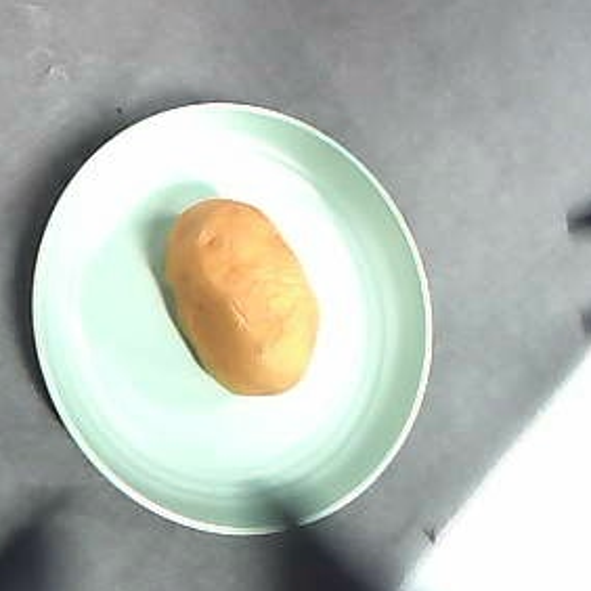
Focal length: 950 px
Of the plate at (110, 386) and the potato, the smaller one in real life is the potato.
To place the plate at (110, 386) at the potato, the robot would have to move it horizontally to the right in the image.
the on-screen vertical direction for getting the plate at (110, 386) to the potato is up
